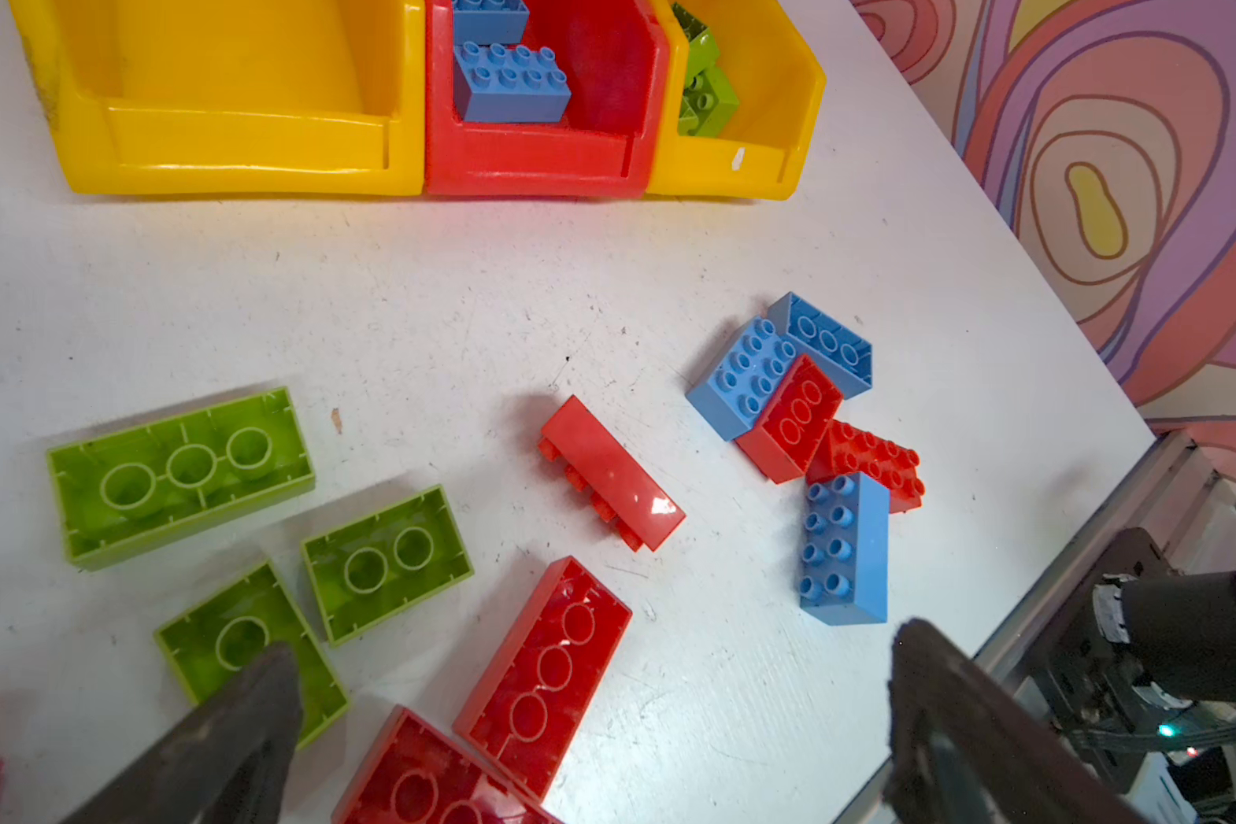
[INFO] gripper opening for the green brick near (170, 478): 3.4 cm
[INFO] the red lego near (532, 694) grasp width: 3.5 cm
